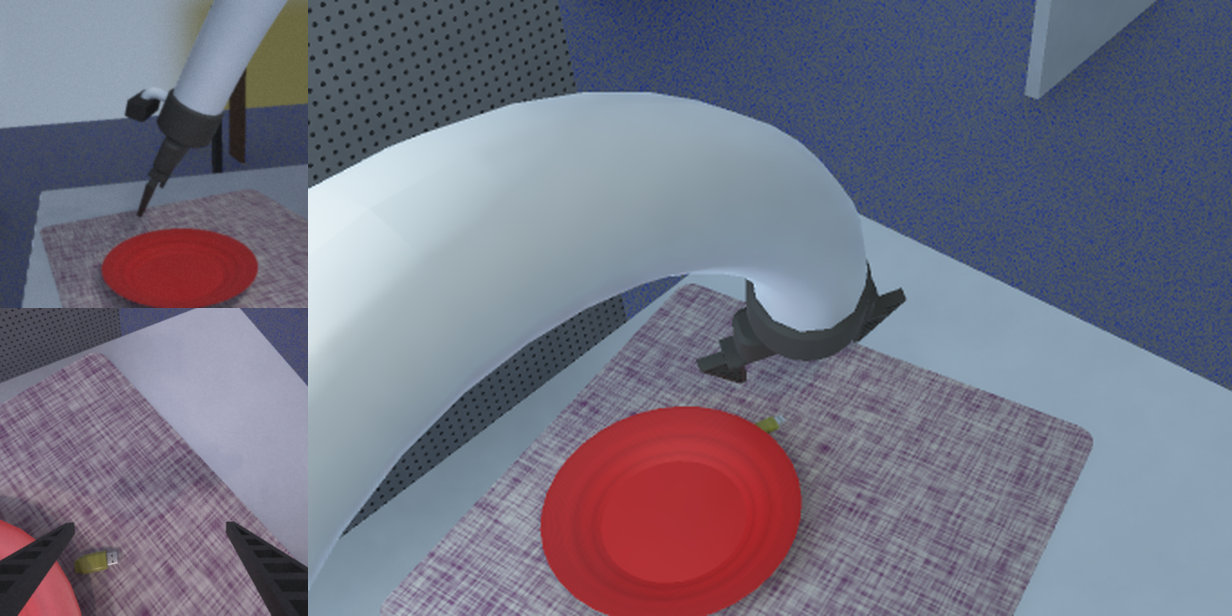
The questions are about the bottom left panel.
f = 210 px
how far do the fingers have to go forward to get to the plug 0.6 inches or so.
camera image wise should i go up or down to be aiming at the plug Camera frame says down.
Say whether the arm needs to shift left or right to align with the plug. Left, that's it.
